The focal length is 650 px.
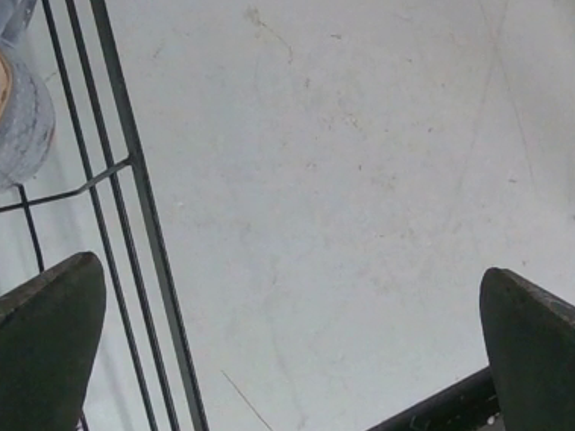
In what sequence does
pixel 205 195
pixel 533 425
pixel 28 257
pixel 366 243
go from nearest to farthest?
pixel 533 425
pixel 28 257
pixel 205 195
pixel 366 243

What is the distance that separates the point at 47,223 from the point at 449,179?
25.8 cm

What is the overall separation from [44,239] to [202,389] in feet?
0.399

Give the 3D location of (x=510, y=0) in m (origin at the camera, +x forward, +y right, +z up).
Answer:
(0.467, 0.162, 0.156)

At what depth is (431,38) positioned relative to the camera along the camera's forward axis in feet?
1.447

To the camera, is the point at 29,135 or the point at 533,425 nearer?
the point at 533,425

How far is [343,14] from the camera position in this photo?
0.416 meters

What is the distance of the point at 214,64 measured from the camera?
38.3cm

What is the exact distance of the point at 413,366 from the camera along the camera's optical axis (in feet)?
1.406

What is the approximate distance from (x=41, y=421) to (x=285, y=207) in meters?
0.289

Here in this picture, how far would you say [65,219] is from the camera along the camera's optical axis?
1.149ft

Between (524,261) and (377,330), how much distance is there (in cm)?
12.8

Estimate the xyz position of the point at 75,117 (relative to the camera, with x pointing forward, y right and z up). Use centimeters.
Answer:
(35.0, -11.4, 5.3)

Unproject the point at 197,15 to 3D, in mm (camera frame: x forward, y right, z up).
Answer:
(380, -52, 117)

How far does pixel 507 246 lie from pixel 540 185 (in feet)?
0.178

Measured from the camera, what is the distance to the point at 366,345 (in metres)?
0.416

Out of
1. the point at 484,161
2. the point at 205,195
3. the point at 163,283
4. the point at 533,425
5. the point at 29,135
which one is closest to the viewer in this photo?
the point at 533,425

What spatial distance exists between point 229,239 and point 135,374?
92mm

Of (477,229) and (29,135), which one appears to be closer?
(29,135)

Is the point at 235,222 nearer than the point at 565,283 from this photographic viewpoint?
Yes

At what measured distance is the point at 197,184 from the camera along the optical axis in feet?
1.240

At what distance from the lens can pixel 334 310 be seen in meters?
0.408

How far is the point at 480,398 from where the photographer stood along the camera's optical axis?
0.457 meters
